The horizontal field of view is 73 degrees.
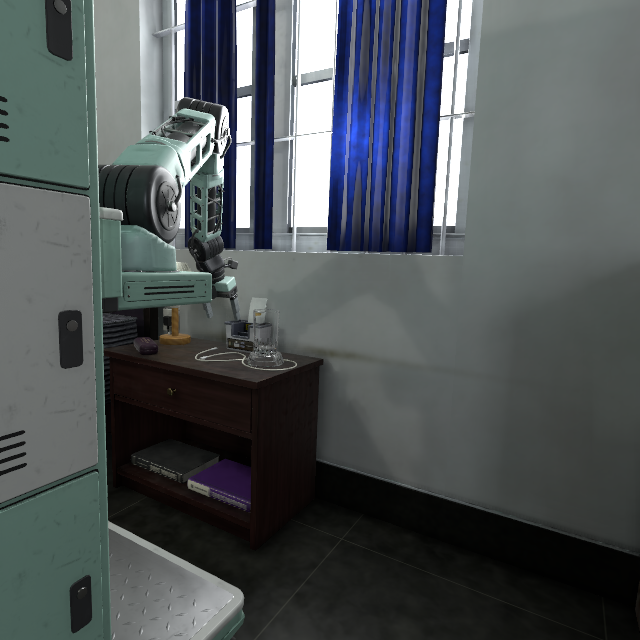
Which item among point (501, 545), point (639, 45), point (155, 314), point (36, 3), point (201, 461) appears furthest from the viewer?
point (155, 314)

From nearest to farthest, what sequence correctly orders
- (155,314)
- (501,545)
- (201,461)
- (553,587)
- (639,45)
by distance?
(639,45), (553,587), (501,545), (201,461), (155,314)

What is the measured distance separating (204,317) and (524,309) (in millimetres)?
1035

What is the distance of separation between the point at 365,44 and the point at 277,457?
1.136m

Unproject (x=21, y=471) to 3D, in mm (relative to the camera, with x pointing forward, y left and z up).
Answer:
(418, 287, -146)

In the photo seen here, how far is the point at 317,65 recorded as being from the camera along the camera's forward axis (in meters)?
1.375

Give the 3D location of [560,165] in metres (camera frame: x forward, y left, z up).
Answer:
(0.963, -0.533, 0.342)

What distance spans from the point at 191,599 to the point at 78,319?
0.557 meters

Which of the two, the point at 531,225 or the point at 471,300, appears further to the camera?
the point at 471,300

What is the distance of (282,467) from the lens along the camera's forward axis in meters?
1.184

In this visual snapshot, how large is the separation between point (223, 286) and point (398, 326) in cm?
50.4

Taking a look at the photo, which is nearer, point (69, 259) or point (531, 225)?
point (69, 259)

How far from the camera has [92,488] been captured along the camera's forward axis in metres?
0.485

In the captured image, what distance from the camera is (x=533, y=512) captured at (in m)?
1.060

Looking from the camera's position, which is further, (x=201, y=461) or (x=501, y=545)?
(x=201, y=461)

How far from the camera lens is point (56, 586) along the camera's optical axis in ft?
1.508

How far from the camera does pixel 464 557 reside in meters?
1.115

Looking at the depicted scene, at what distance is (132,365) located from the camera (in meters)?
1.282

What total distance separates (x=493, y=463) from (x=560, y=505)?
0.167 metres

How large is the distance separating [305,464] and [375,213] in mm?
757

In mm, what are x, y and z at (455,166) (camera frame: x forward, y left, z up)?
(1196, -373, 422)

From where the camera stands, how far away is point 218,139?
92.3cm

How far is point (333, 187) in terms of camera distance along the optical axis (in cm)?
126.3
